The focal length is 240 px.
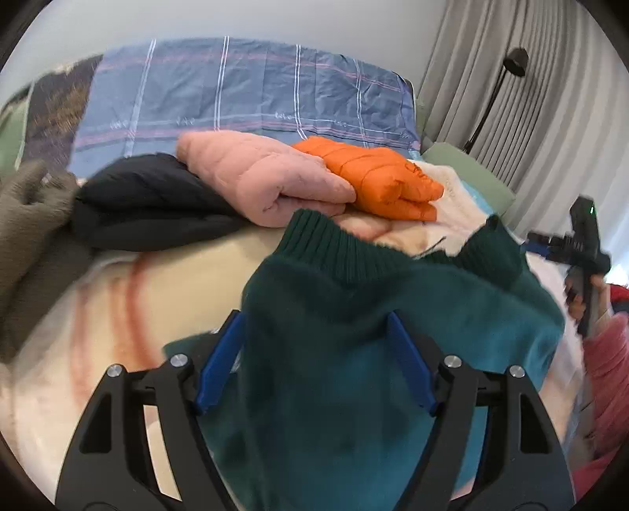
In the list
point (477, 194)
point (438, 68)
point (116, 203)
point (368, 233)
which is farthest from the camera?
point (438, 68)

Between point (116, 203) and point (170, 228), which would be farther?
point (170, 228)

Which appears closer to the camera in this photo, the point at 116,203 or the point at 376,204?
the point at 116,203

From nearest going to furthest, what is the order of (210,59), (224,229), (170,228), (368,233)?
(170,228), (224,229), (368,233), (210,59)

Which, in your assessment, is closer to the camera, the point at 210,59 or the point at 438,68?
the point at 210,59

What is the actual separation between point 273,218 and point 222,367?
8.85 inches

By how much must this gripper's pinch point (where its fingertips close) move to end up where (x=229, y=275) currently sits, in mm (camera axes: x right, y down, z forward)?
(-91, -8, 121)

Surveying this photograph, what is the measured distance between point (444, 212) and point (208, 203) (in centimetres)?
63.0

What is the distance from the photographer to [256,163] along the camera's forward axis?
0.897ft

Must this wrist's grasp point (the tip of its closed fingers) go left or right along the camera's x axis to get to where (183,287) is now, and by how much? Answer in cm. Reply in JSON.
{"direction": "left", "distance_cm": 13.4}

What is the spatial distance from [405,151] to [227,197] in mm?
1007

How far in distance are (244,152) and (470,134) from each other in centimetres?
136.9

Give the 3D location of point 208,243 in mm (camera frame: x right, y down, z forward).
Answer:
(-129, -10, 277)

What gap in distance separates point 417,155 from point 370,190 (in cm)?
89.3

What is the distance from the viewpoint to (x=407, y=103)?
1.03 m

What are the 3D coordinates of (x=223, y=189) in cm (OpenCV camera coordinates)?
(-11.4, -7.8, 28.7)

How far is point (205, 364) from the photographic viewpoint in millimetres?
71

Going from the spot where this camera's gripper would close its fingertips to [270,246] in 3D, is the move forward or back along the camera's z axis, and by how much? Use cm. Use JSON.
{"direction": "forward", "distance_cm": 16.9}

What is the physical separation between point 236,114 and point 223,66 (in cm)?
22.8

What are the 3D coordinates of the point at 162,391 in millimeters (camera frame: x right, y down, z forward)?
(-47, 44, 55)

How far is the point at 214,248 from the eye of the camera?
0.27 metres

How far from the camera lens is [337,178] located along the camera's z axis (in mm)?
359

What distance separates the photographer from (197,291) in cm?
22.4

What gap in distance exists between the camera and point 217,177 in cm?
29.4

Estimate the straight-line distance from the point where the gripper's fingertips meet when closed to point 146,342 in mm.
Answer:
163

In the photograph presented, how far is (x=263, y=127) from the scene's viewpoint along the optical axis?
756 millimetres

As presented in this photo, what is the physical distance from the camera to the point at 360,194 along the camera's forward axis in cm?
38.5
